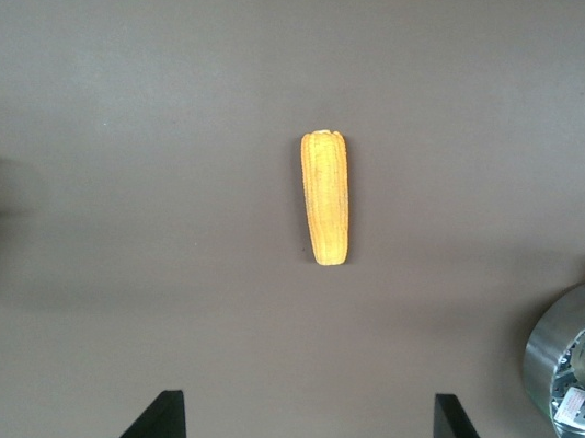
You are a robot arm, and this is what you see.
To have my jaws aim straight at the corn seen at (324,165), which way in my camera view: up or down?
Go up.
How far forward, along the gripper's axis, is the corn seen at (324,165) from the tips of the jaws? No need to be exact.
32 cm.
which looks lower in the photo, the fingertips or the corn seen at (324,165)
In the photo, the fingertips appear lower than the corn seen at (324,165).
